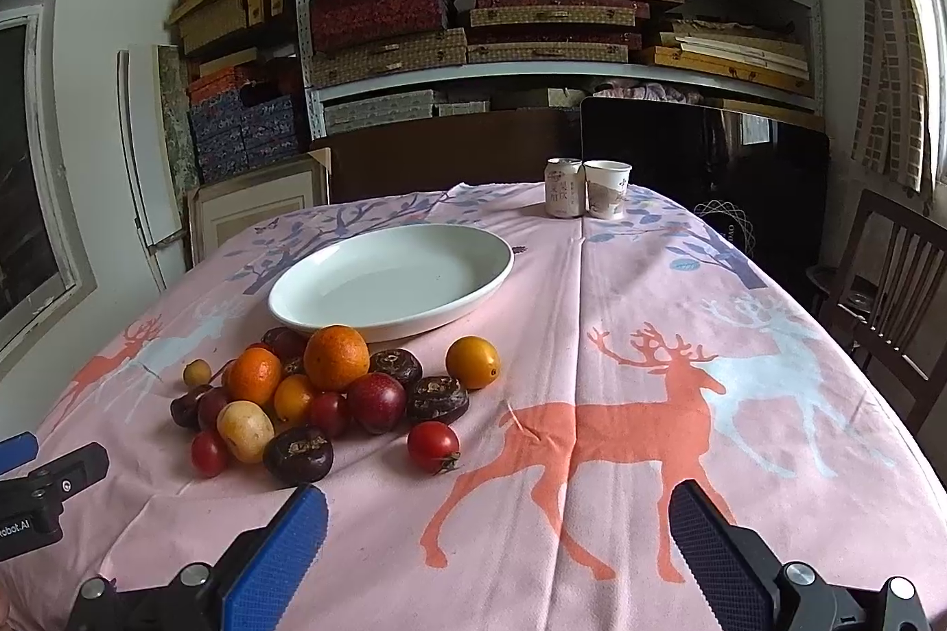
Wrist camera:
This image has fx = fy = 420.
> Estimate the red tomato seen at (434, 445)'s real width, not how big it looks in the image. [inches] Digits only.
1.2
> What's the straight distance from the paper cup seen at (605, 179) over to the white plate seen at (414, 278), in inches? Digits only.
13.1
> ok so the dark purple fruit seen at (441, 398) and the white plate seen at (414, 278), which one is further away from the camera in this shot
white plate
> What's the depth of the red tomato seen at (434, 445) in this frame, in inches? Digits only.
9.2
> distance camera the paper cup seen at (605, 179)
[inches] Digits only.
22.6
